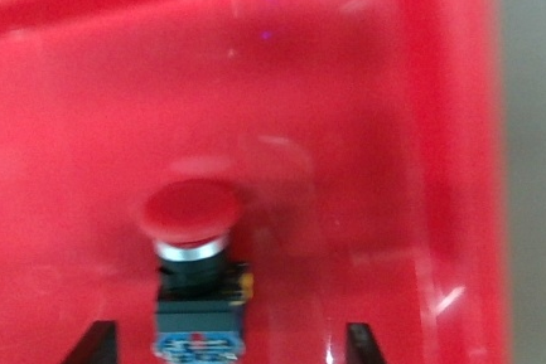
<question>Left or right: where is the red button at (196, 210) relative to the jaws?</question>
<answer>Relative to the end effector, the red button at (196, 210) falls on the left.</answer>
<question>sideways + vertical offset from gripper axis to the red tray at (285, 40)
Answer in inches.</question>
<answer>In gripper coordinates, pointing the fingers straight at the red tray at (285, 40) calls for a shift of 0.8in to the right and 4.1in up.</answer>
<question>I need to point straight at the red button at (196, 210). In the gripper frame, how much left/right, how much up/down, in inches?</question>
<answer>In the gripper frame, pointing the fingers straight at the red button at (196, 210) calls for a shift of 0.7in to the left and 1.4in up.</answer>
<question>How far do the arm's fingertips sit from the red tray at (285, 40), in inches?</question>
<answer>Right now, the red tray at (285, 40) is 4.4in from the gripper tips.</answer>
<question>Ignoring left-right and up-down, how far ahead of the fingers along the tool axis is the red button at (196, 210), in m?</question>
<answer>Moving straight along its axis, the tool tip reaches the level of the red button at (196, 210) after 0.042m.</answer>
